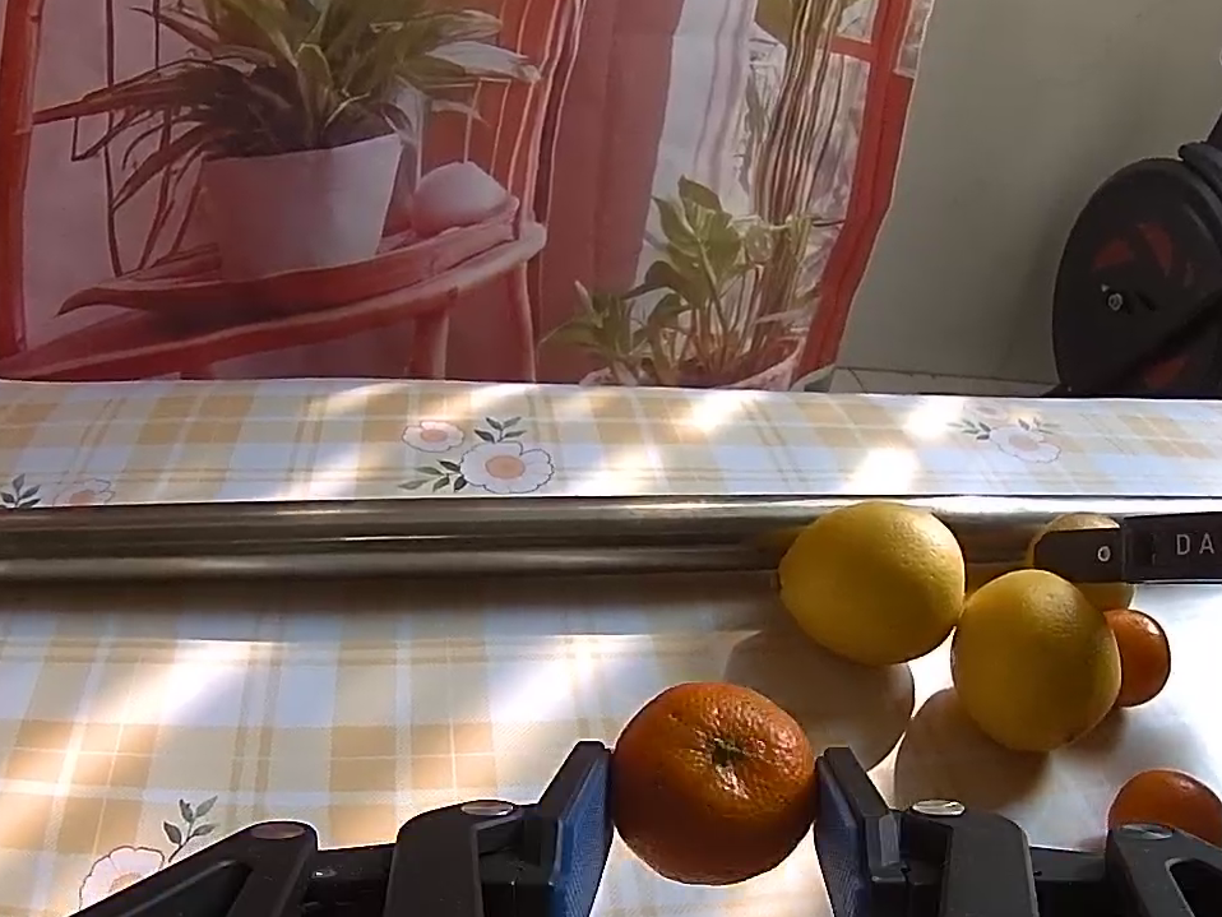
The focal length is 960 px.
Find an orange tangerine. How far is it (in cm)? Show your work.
Pixel: (714, 784)
Opposite edges: (714, 682), (714, 885)
Size in the image = 885 - 682 = 203 px
Real size ≈ 3.1 cm
Depth = focal length * real size / size in the image = 960 * 3.1 / 203 = 14.7 cm
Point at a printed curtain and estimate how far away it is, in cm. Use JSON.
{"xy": [281, 61], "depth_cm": 46.5}
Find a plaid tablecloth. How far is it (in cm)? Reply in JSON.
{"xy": [89, 699], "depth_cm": 24.9}
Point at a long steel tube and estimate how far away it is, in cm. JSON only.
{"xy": [281, 540], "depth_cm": 29.4}
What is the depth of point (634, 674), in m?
0.303
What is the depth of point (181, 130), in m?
0.444
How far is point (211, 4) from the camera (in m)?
0.412
